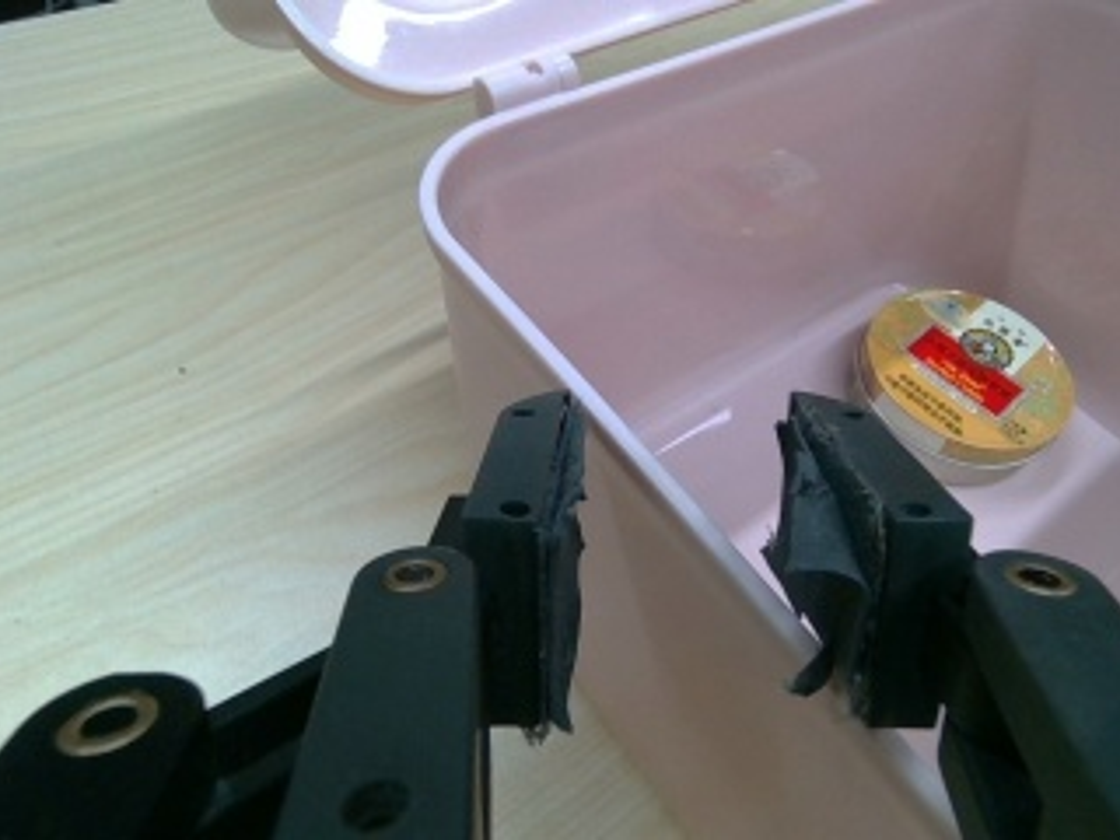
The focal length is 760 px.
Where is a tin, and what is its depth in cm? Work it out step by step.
Pixel: (967, 372)
Endpoints: (890, 304), (1039, 452)
Apparent size = √((1039 − 890)² + (452 − 304)²) = 210 px
Actual size ≈ 6.9 cm
Distance from the camera = focal length × actual size / apparent size = 760 × 6.9 / 210 = 25.0 cm
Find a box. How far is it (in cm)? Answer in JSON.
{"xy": [663, 593], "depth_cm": 11.0}
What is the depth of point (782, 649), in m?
0.086
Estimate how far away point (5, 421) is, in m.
0.237
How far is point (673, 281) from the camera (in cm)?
22.4
